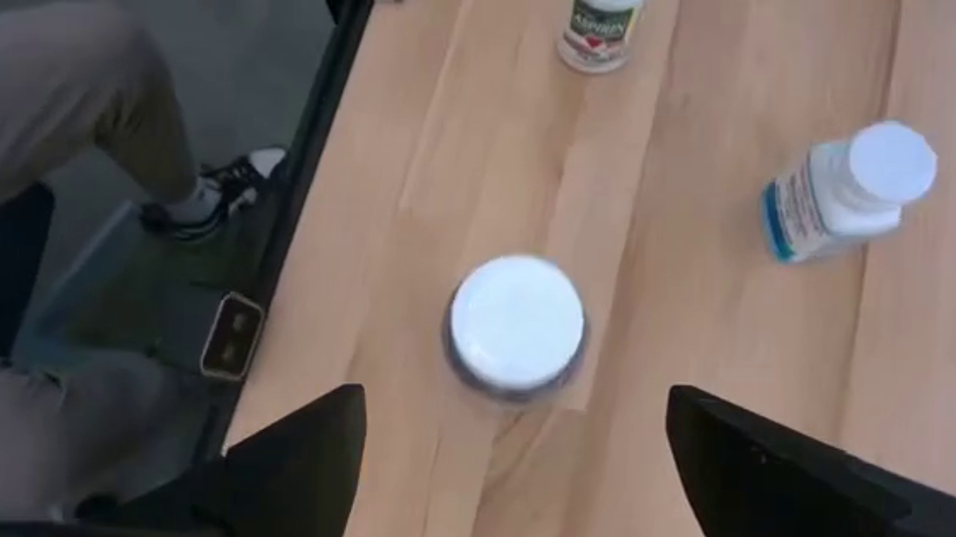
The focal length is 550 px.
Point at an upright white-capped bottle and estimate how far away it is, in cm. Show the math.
Position in the image: (515, 324)
Opposite edges: (445, 329), (587, 329)
Size in the image = 587 - 445 = 142 px
Actual size ≈ 5.3 cm
Distance = focal length * actual size / size in the image = 550 * 5.3 / 142 = 20.5 cm
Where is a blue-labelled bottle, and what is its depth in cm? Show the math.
Position in the image: (832, 188)
Opposite edges: (831, 142), (865, 240)
Size in the image = sqrt((865 - 831)^2 + (240 - 142)^2) = 104 px
Actual size ≈ 5.1 cm
Distance = focal length * actual size / size in the image = 550 * 5.1 / 104 = 27.0 cm
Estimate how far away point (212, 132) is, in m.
1.13
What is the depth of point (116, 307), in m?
1.05
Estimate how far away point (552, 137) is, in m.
0.34
